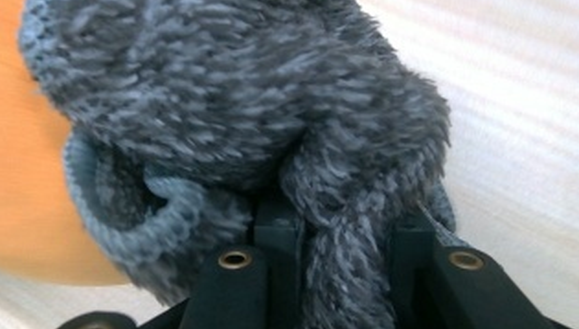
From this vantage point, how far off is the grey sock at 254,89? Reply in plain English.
Relative to the camera, the grey sock at 254,89 sits at a depth of 7.2 centimeters.

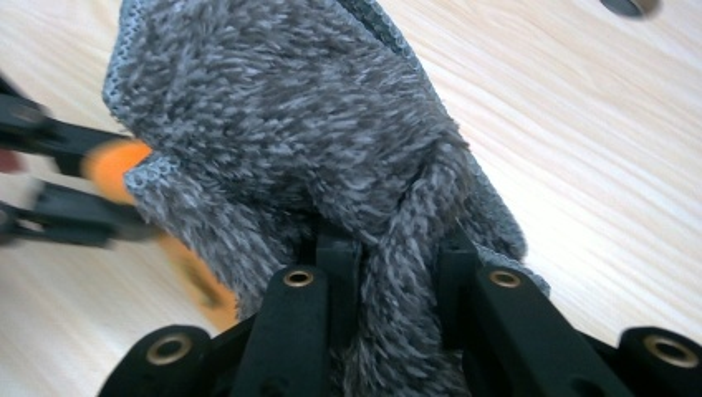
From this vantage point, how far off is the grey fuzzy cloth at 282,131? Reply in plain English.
Relative to the camera, the grey fuzzy cloth at 282,131 sits at a depth of 7.8 centimeters.

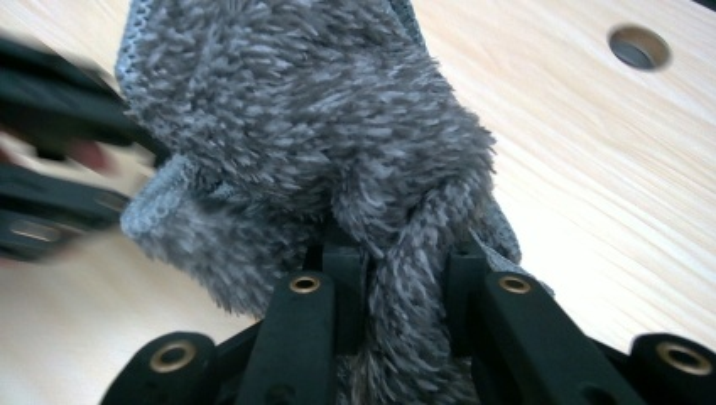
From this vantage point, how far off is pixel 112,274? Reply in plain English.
Relative to the camera, pixel 112,274 sits at a depth of 21.3 centimeters.

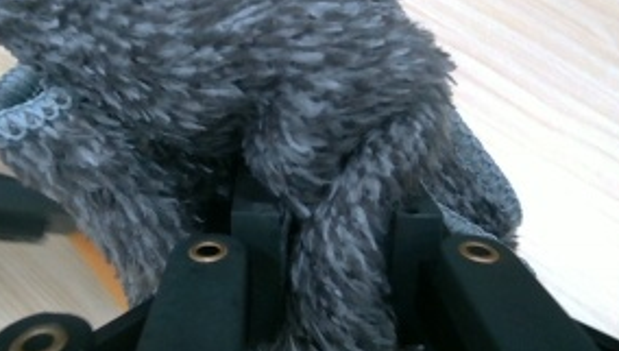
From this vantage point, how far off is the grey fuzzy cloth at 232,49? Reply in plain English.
Relative to the camera, the grey fuzzy cloth at 232,49 sits at a depth of 7.4 centimeters.

